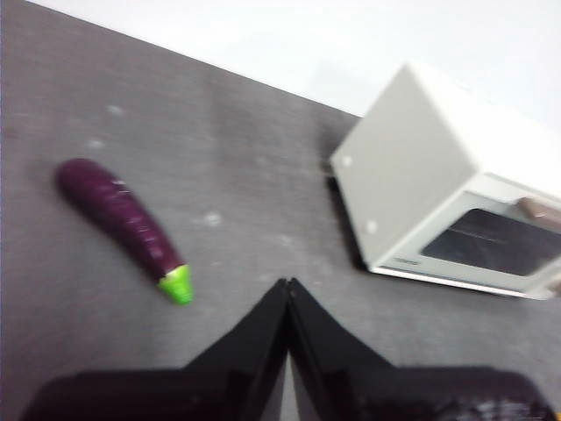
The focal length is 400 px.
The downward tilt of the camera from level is 38 degrees.
